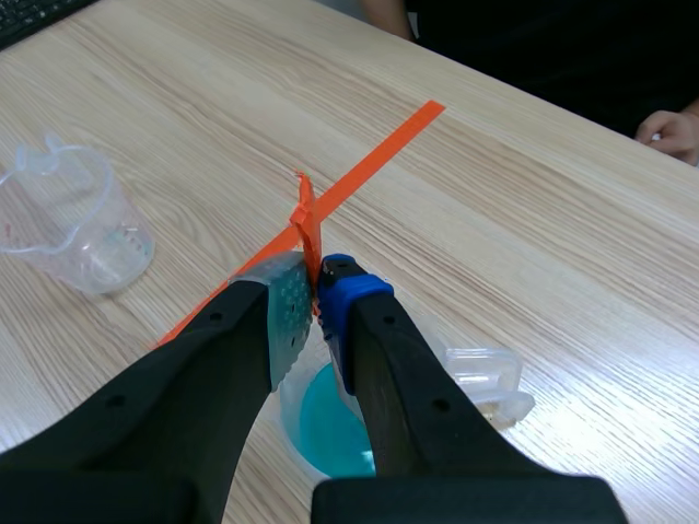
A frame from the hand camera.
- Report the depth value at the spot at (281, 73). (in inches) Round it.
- about 19in
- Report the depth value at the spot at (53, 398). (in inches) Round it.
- about 12in
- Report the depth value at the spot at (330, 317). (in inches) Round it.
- about 4in
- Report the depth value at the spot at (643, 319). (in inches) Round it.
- about 12in
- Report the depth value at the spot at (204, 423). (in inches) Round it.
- about 3in
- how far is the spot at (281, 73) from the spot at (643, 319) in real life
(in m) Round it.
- about 0.42m
